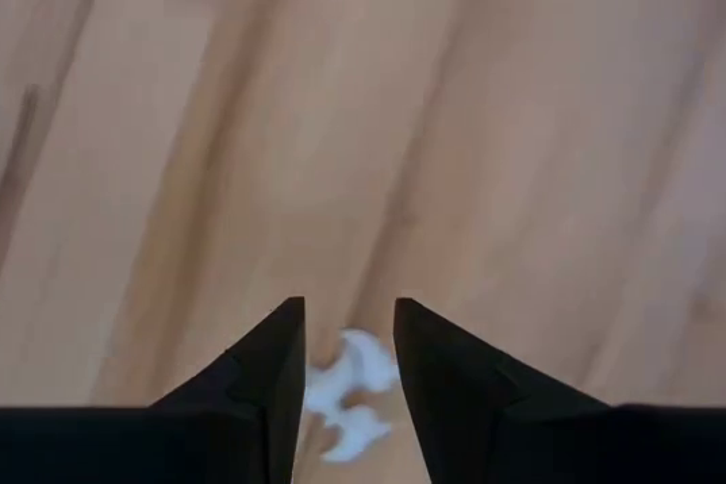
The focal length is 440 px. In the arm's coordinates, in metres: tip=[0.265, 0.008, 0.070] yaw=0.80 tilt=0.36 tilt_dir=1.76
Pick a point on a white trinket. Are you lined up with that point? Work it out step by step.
White trinket: at (365, 364)
Going straight down, the gripper lands at: (302, 278)
Offset right in the picture ~ 0.028 m
Offset up in the picture ~ -0.039 m
Picture right, in the arm's axes = (cos(yaw), sin(yaw)) = (cos(0.80), sin(0.80)) = (0.697, 0.717)
Picture up, in the arm's axes = (-sin(yaw), cos(yaw)) = (-0.717, 0.697)
Move = offset right * picture right + offset up * picture up = 0.028 * (0.697, 0.717) + (-0.039) * (-0.717, 0.697) = (0.047, -0.007) m
Target = tip + move = (0.265, 0.008) + (0.047, -0.007) = (0.312, 0.001) m
Distance to move = sqrt(0.047**2 + (-0.007)**2) = 0.048 m
Lined up (within 0.02 m)? 0.048 >= 0.02, so no
